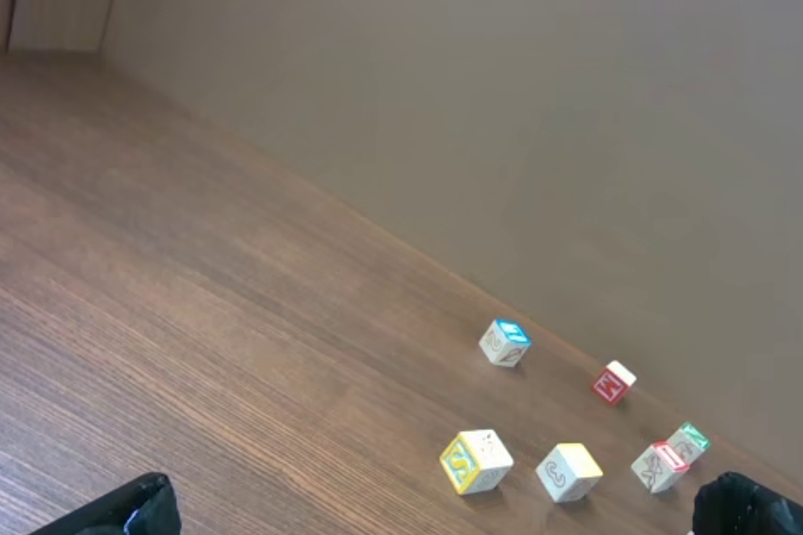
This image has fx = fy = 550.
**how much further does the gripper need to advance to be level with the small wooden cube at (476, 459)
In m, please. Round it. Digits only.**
0.19

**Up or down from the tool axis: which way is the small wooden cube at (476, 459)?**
down

